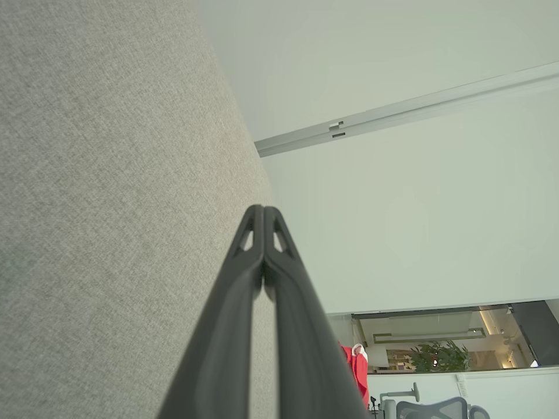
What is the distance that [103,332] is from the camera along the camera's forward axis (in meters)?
0.13

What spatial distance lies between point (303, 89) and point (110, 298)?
636 mm

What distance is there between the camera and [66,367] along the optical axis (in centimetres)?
11.6

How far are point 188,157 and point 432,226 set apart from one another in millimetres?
915

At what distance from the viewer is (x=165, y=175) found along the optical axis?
186mm

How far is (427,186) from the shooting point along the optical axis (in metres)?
0.84

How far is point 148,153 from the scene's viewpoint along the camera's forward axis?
0.17 m

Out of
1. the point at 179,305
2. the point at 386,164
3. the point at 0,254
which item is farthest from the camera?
the point at 386,164

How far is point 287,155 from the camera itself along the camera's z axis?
79.5cm

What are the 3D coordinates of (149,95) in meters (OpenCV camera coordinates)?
(-0.087, -0.077, 0.181)

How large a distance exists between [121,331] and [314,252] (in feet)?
3.12

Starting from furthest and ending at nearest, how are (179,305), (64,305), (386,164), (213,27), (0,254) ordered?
1. (386,164)
2. (213,27)
3. (179,305)
4. (64,305)
5. (0,254)

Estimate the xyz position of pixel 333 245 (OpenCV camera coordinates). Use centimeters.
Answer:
(18.9, 12.9, 103.4)

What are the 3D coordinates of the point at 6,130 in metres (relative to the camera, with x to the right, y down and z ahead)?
(-0.110, -0.032, 0.100)

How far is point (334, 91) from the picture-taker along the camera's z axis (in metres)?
0.67

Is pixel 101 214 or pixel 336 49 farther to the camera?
pixel 336 49

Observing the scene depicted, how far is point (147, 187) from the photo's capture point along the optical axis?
0.555ft

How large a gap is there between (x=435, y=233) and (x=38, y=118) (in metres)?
1.04

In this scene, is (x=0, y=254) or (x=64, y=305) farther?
(x=64, y=305)

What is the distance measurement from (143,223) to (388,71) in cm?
64.4

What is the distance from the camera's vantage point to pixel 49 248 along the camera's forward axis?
0.11 metres
